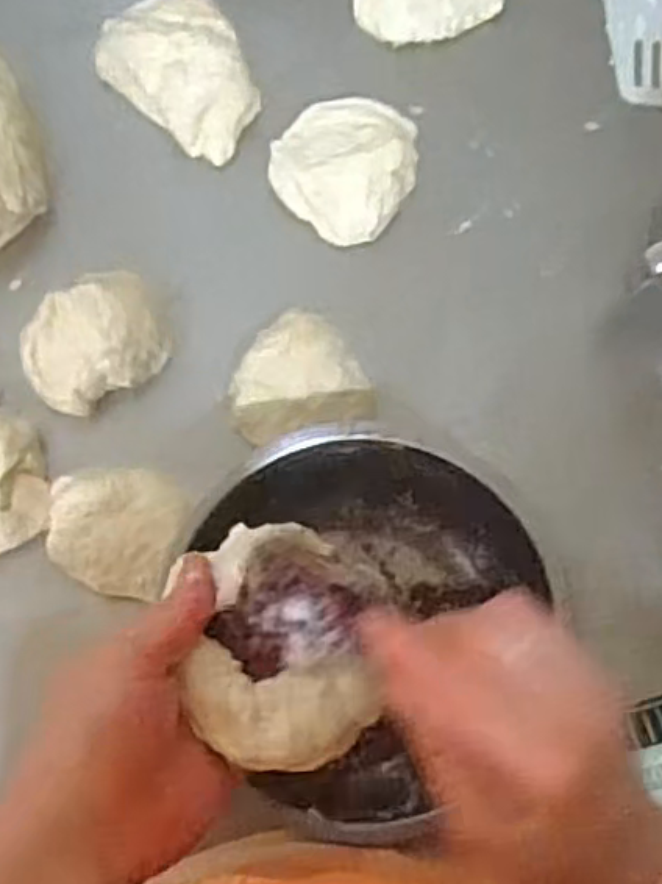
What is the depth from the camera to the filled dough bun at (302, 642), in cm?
40.2
